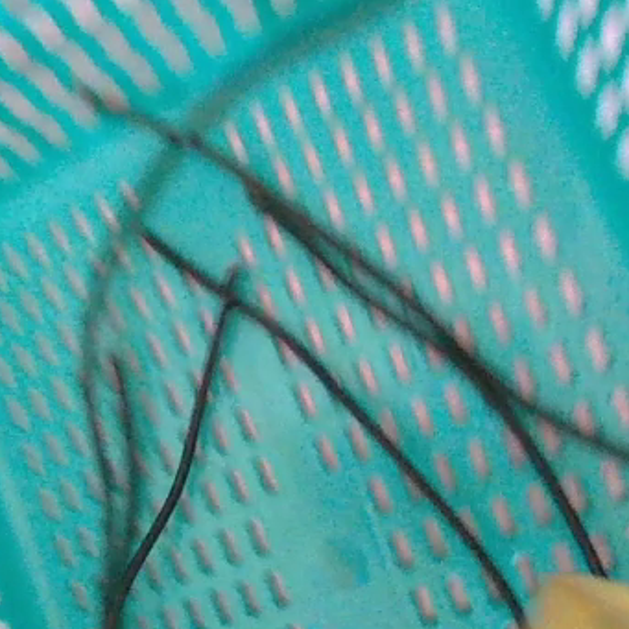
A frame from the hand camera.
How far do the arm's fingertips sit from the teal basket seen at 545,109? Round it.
0.15m in a straight line.
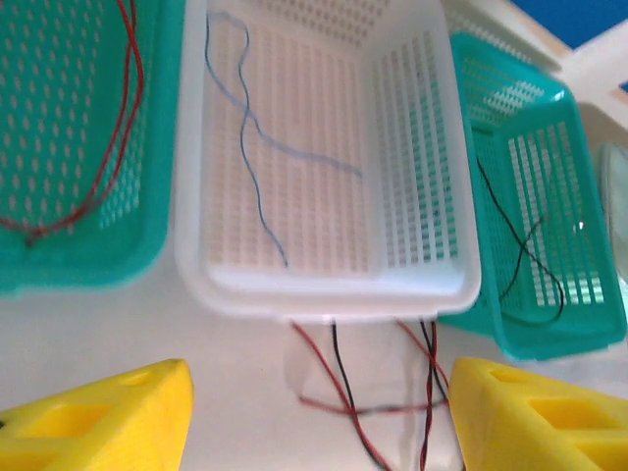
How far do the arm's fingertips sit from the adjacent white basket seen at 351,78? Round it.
0.43m in a straight line.
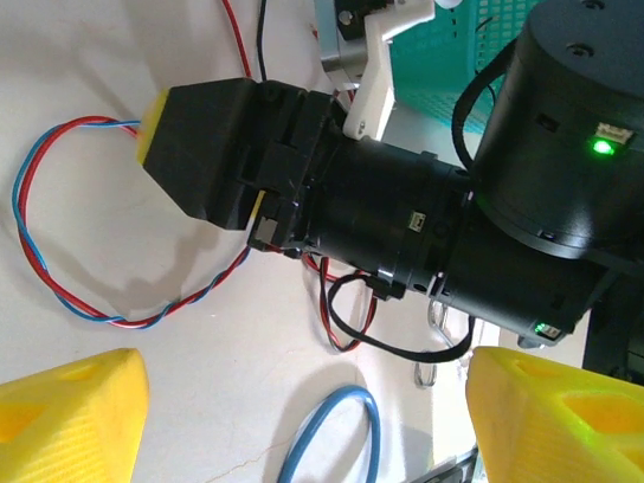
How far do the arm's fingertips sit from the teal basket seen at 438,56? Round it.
0.31m in a straight line.
